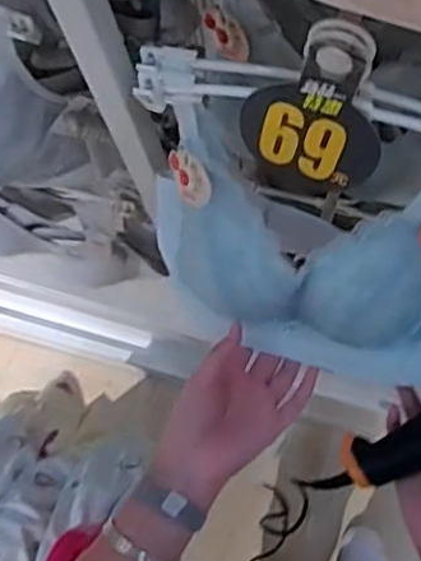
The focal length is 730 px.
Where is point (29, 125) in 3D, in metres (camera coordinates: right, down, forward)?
(-0.148, -0.131, 0.635)

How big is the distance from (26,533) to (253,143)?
609 mm

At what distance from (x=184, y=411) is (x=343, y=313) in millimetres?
148

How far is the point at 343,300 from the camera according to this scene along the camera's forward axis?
53.2 cm

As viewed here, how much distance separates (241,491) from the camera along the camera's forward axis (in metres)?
1.46

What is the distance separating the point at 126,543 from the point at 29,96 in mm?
359

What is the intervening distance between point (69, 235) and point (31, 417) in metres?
0.25

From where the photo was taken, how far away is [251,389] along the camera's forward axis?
60.4 centimetres

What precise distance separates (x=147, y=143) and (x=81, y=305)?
3.218ft

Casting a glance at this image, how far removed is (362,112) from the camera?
0.45 m

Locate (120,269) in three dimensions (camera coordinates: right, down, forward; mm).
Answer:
(-110, -15, 954)

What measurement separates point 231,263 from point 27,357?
3.909ft

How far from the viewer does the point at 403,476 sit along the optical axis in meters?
0.56

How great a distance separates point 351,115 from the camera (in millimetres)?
451

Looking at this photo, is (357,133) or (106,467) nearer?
(357,133)

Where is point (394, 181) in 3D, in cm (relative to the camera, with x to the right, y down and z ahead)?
(15.7, -8.4, 59.9)

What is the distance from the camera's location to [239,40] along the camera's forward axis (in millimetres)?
558

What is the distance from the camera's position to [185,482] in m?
0.56

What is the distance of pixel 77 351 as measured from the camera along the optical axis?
1602mm
